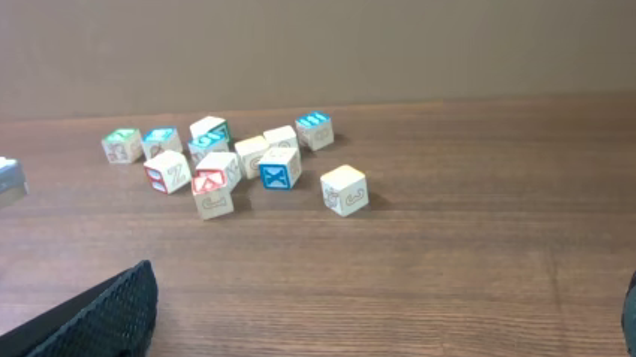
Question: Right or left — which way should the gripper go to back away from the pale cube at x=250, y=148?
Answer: right

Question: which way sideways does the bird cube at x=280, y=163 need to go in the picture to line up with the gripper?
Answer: right

